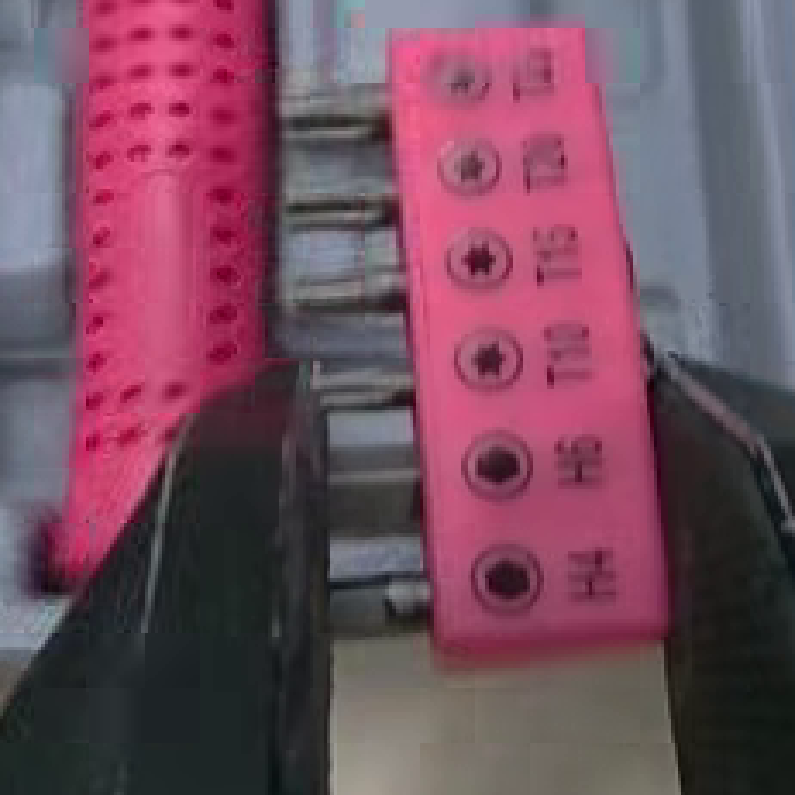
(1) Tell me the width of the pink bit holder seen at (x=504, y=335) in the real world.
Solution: Width-wise, the pink bit holder seen at (x=504, y=335) comes in at 1.7 cm.
